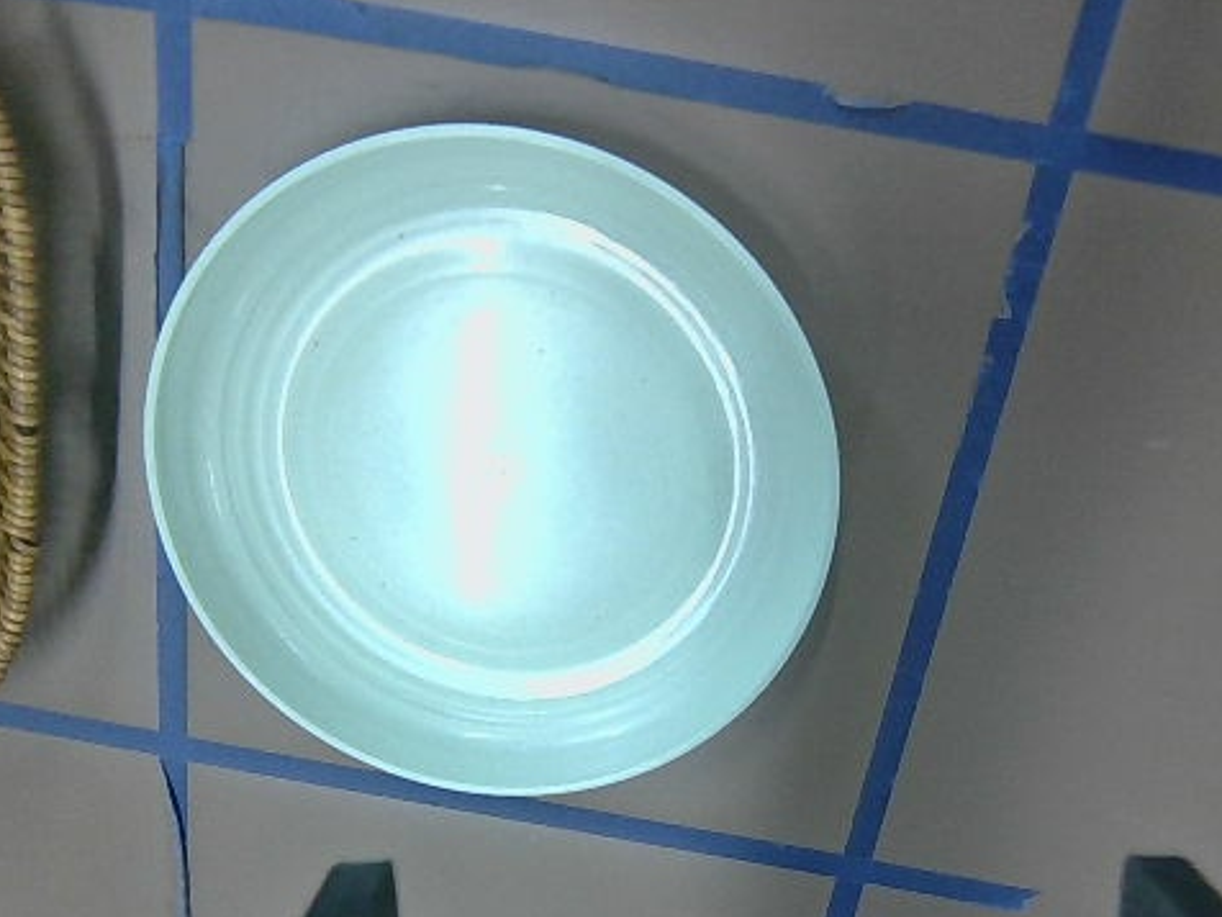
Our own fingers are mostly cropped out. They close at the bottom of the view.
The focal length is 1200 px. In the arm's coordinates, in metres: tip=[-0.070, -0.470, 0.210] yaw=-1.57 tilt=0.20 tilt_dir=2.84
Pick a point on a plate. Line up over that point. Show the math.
Plate: at (491, 445)
Going straight down, the gripper lands at: (763, 463)
Gap right in the picture ≈ -0.081 m
Gap up in the picture ≈ 0.003 m
Picture right, in the arm's axes = (cos(yaw), sin(yaw)) = (cos(-1.57), sin(-1.57)) = (0.001, -1.000)
Picture up, in the arm's axes = (-sin(yaw), cos(yaw)) = (1.000, 0.001)
Move = gap right · picture right + gap up · picture up = -0.081 · (0.001, -1.000) + 0.003 · (1.000, 0.001) = (0.003, 0.081) m
Goal = tip + move = (-0.070, -0.470) + (0.003, 0.081) = (-0.067, -0.389) m
Length of the move = √(0.003² + 0.081²) = 0.081 m
Lined up already (within 0.02 m)? 0.081 ≥ 0.02, so no
